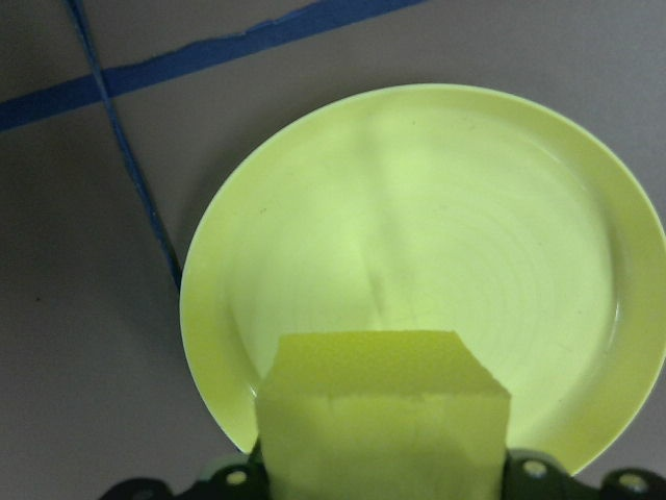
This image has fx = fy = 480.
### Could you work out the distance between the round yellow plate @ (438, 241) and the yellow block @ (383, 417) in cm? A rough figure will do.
10

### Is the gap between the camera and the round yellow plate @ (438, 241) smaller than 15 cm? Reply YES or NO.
NO.

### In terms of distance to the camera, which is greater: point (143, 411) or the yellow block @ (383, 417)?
point (143, 411)

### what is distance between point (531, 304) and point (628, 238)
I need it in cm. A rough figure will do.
5

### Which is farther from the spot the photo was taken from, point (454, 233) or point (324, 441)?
point (454, 233)

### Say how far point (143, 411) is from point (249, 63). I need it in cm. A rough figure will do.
17

